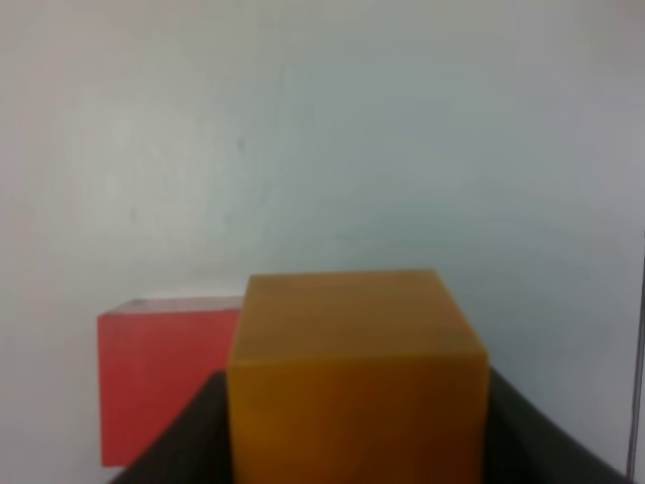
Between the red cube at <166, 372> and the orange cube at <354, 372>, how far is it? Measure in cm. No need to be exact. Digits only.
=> 9
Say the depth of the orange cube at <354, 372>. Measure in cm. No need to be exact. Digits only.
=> 9
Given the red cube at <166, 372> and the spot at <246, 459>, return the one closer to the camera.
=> spot at <246, 459>
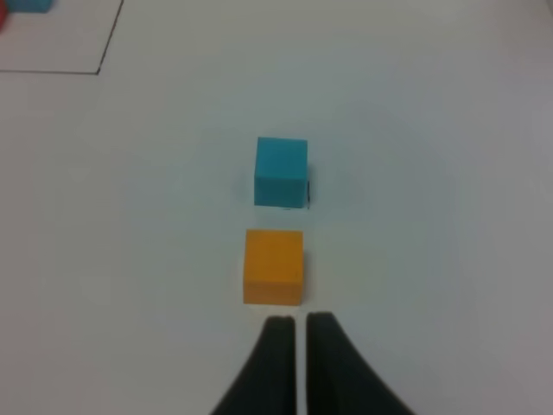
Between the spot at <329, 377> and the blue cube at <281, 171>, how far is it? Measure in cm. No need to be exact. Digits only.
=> 32
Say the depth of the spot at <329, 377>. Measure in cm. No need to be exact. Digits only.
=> 9
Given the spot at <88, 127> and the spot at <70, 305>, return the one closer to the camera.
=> spot at <70, 305>
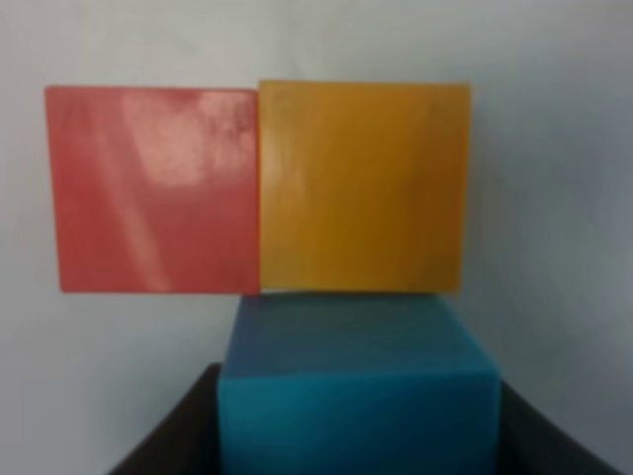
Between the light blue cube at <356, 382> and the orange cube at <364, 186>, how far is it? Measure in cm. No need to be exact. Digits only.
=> 4
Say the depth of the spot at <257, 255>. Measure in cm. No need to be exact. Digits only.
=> 12
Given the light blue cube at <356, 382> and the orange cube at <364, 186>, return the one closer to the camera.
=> light blue cube
